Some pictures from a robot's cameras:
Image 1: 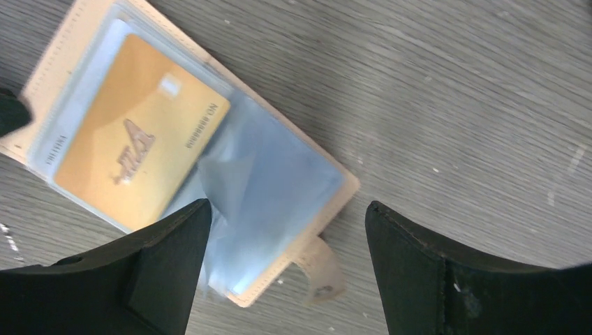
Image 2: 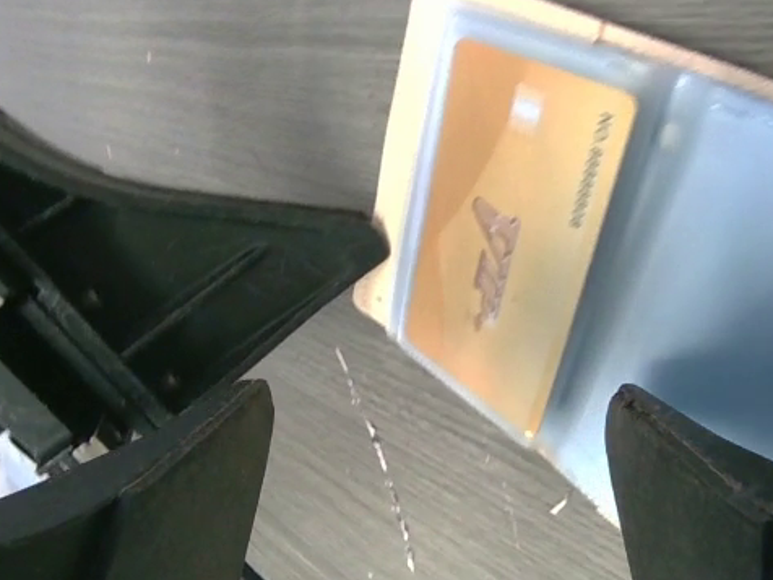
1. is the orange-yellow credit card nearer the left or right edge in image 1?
left
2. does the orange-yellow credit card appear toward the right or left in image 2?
right
